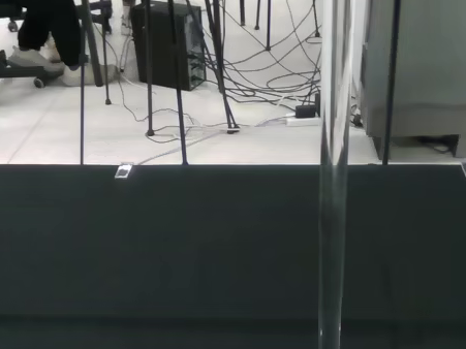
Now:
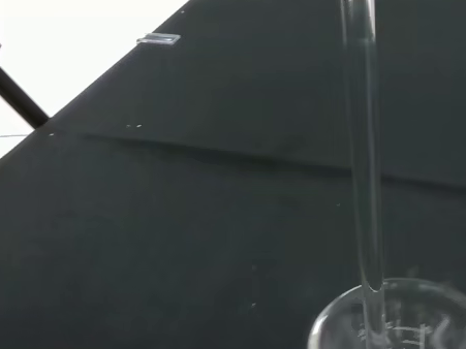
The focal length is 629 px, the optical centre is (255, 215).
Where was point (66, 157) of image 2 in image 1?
out of view
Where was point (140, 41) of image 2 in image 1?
out of view
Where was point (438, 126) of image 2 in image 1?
[77, 274]
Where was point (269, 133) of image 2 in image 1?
out of view
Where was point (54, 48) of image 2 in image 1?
out of view
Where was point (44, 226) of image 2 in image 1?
out of view
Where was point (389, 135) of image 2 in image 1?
[42, 286]
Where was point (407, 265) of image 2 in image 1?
out of view
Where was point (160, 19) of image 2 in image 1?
out of view
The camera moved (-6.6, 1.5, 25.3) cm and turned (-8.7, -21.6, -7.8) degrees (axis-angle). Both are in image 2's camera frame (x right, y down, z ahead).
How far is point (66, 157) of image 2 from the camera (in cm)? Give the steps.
Same point in image 1: out of view, so can't triangulate
Depth by eye: about 53.1 cm
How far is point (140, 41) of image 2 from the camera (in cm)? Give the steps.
Same point in image 1: out of view, so can't triangulate
Depth by eye: about 68.8 cm
